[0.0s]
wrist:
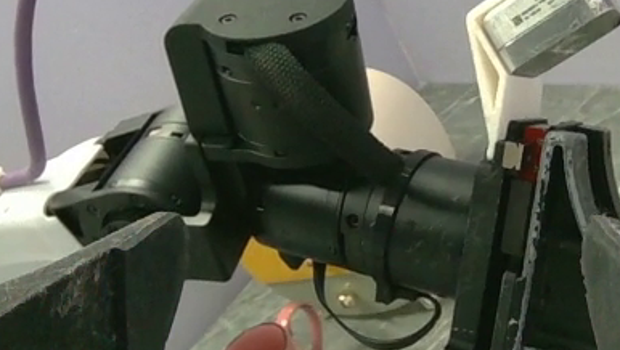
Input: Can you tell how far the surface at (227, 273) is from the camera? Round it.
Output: 12 inches.
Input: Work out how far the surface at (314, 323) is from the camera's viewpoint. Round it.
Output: 31 inches.
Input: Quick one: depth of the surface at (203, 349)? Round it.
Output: 39 inches.
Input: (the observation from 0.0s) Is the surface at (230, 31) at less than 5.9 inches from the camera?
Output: No.
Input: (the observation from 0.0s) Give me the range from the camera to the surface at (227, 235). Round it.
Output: 12 inches.
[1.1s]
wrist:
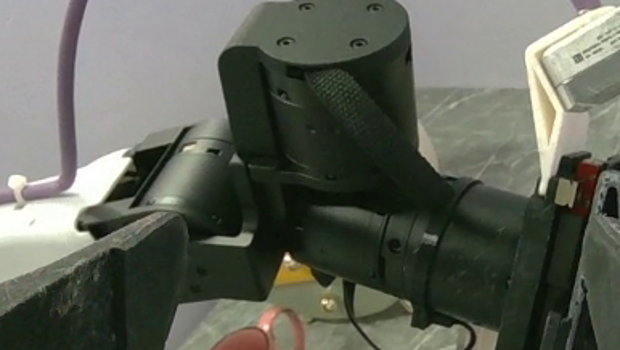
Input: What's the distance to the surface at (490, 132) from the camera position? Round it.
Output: 38 inches.
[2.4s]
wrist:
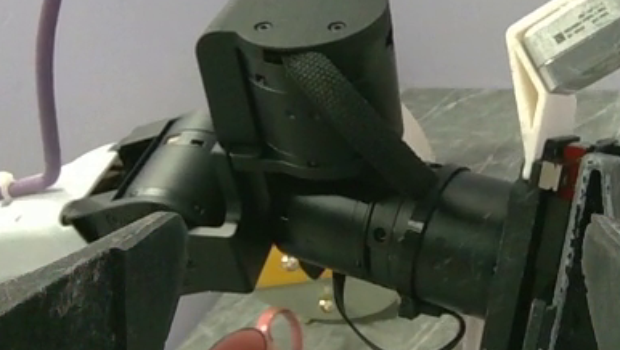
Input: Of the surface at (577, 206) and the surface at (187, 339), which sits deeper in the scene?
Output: The surface at (187, 339).
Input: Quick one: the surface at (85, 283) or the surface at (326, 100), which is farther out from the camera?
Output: The surface at (326, 100).
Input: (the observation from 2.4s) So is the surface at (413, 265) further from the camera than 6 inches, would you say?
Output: Yes.
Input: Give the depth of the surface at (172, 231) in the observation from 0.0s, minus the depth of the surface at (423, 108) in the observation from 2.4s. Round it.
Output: -38 inches.
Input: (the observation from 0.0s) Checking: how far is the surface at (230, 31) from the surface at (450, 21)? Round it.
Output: 34 inches.
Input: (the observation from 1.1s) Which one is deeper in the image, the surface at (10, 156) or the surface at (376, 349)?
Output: The surface at (10, 156).
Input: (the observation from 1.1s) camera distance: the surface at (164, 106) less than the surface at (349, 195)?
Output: No.
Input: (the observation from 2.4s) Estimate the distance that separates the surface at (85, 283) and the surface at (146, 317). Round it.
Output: 1 inch.
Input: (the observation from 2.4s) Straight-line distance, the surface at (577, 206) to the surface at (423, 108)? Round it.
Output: 36 inches.
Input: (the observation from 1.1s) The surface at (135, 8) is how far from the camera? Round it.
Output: 37 inches.
